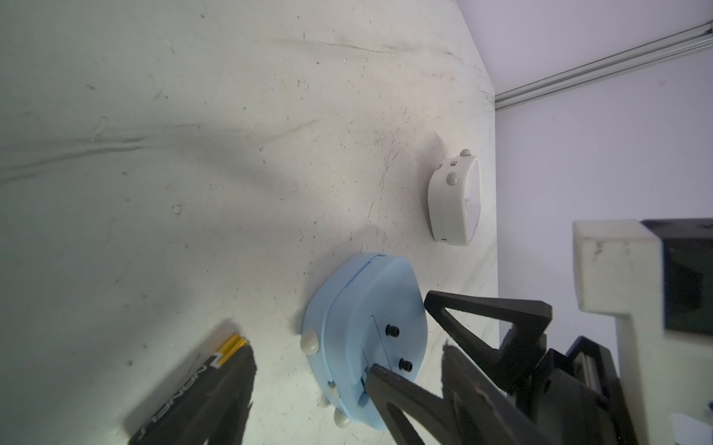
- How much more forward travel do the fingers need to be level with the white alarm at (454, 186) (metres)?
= 0.192
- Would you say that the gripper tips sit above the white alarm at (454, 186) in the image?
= no
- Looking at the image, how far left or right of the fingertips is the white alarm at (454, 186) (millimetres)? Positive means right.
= 111
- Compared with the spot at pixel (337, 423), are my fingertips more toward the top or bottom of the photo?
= top
